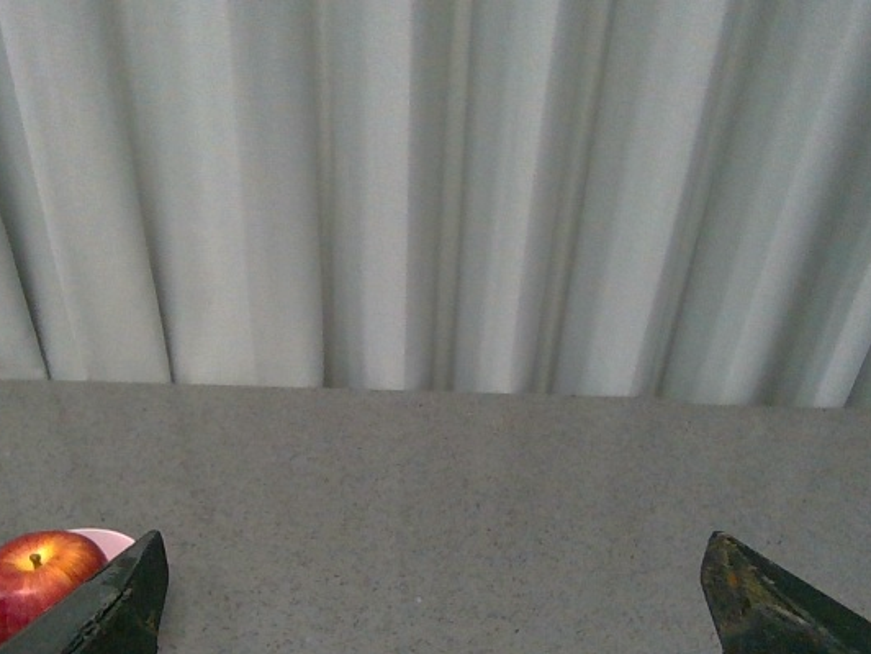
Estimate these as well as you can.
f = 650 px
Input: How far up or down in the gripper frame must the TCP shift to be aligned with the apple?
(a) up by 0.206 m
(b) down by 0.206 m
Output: (b)
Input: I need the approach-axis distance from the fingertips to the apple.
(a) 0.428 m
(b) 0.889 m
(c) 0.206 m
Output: (c)
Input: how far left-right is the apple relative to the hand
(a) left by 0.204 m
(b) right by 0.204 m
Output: (a)
